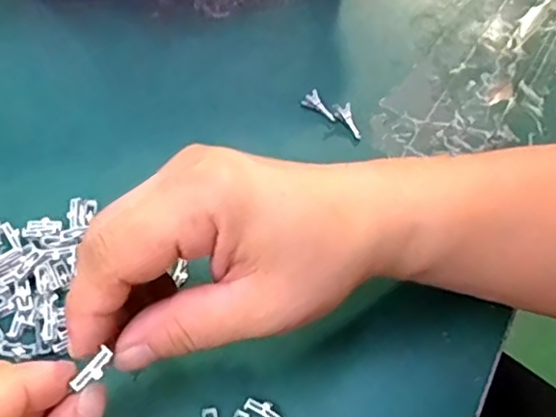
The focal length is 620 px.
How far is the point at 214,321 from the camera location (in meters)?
0.207

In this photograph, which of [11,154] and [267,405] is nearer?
[267,405]

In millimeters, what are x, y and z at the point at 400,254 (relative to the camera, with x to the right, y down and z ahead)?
(45, 17, 227)

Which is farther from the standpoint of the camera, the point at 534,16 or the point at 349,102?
the point at 534,16

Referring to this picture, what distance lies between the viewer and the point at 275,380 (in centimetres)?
27.2

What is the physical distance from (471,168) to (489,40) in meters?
0.150

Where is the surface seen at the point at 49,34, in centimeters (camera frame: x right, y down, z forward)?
(-13.3, -10.2, 36.8)

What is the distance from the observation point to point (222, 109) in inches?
13.64

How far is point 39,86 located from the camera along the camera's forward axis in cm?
35.0

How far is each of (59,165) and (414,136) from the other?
0.189 m

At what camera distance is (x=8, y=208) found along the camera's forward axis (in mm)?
312

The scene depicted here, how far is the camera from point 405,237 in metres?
0.224

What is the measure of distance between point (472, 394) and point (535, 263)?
0.067m

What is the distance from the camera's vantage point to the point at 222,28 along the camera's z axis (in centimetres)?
37.4

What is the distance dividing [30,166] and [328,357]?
0.593 feet

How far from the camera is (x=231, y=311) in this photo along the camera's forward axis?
0.206 meters

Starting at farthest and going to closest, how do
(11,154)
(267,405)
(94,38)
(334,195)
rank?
(94,38) > (11,154) > (267,405) > (334,195)

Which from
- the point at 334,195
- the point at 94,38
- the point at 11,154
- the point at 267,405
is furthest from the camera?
the point at 94,38

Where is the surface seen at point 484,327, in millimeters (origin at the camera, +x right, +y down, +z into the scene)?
(95, 55, 283)

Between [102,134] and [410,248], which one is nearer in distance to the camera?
[410,248]

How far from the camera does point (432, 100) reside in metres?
0.351

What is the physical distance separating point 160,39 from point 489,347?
248 millimetres

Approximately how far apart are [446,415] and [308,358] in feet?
0.212
